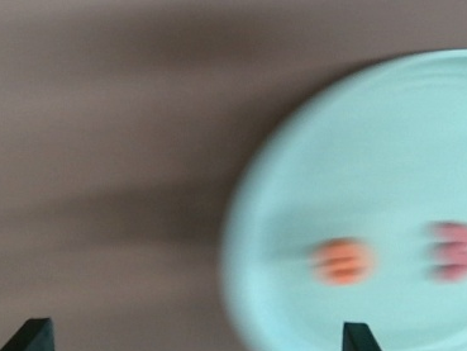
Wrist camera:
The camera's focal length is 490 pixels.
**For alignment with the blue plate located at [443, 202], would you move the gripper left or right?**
The blue plate located at [443, 202]? right.

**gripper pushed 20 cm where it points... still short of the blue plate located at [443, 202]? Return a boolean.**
False

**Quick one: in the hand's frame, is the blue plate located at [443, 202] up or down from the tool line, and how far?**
Move the gripper 2.5 cm up.

